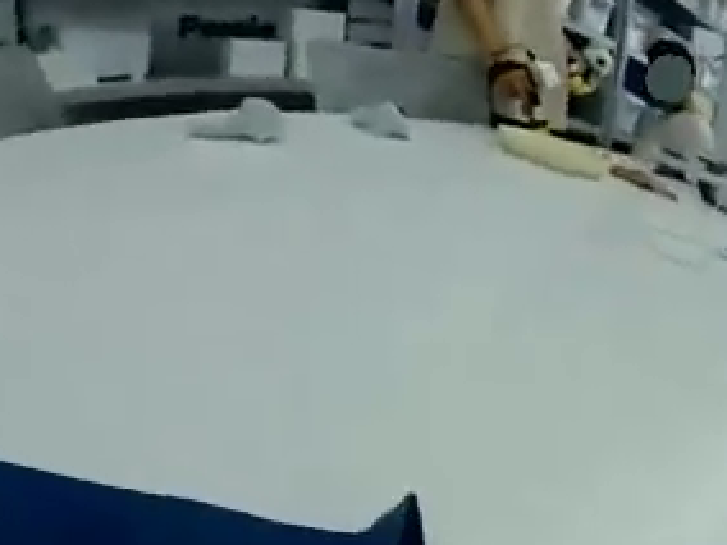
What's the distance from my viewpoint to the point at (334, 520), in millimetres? 174
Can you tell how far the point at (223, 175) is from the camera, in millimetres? 544
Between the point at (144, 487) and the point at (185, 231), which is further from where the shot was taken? point at (185, 231)
